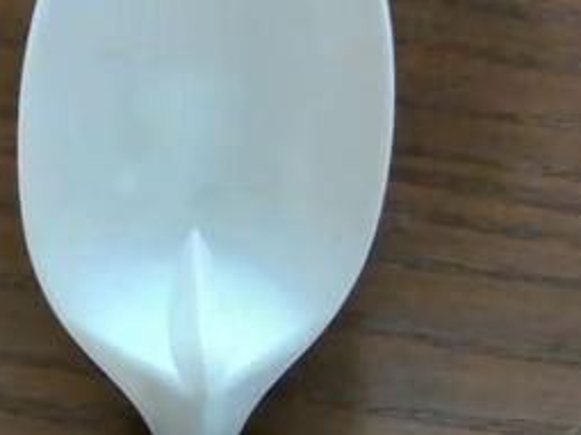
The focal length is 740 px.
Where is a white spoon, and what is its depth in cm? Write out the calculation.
Location: (201, 115)
Endpoints: (26, 227), (374, 227)
Size in pixels = 374 - 26 = 348 px
Actual size ≈ 3.9 cm
Depth = focal length × actual size / size in pixels = 740 × 3.9 / 348 = 8.3 cm
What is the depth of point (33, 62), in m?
0.080
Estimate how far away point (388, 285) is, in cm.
9.0
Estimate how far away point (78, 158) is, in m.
0.082
